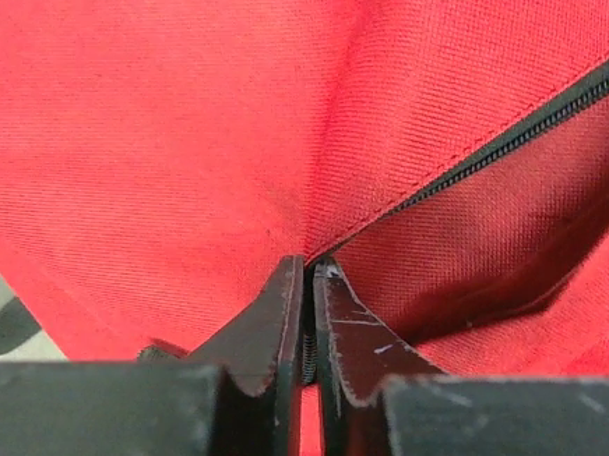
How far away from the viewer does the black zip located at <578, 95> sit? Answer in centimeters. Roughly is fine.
Approx. 13 cm.
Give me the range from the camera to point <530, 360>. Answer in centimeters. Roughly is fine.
Approx. 15 cm.
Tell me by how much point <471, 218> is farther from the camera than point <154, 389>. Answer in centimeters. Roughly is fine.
Approx. 11 cm.
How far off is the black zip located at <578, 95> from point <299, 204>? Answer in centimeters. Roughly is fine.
Approx. 8 cm.
